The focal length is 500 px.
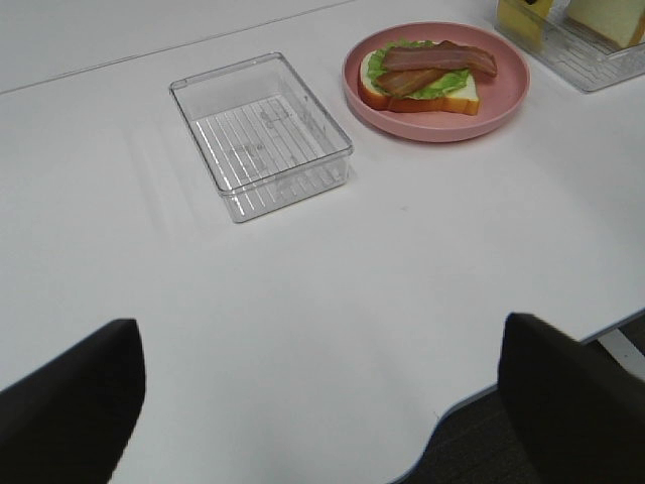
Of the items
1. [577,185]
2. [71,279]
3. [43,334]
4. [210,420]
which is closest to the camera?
[210,420]

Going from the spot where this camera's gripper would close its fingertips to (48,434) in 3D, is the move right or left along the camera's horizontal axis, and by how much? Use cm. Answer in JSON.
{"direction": "left", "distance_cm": 4.4}

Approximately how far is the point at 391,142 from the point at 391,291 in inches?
7.49

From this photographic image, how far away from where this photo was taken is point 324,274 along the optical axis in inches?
16.93

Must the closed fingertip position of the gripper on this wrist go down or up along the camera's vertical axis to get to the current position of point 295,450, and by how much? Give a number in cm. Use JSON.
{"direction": "down", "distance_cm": 12.4}

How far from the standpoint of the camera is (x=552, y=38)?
0.594 metres

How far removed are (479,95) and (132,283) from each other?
1.395ft

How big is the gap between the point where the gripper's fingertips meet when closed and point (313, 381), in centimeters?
26.3

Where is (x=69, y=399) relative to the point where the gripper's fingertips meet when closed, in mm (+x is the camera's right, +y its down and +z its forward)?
(-44, 0, -33)

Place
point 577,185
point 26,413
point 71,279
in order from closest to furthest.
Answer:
point 26,413
point 71,279
point 577,185

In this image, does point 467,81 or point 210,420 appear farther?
point 467,81

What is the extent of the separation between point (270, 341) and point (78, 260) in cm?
19.8

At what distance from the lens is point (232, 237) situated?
462 mm

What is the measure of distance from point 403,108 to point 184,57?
308 millimetres

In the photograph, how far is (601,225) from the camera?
453 mm

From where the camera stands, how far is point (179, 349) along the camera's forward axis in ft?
1.280

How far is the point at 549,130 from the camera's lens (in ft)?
1.775

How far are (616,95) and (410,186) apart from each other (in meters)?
0.283

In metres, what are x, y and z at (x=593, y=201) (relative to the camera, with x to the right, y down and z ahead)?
(0.257, -0.018, 0.473)

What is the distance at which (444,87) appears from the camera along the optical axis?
0.551m

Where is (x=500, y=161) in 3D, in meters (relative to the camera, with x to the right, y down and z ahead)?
(0.184, -0.060, 0.513)

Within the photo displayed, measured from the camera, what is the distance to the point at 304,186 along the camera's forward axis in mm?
479

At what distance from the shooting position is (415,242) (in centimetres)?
44.9

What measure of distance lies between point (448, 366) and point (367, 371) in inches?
2.39

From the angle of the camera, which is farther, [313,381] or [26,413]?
[313,381]

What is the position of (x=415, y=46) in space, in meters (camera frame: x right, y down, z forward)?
(0.113, -0.206, 0.594)
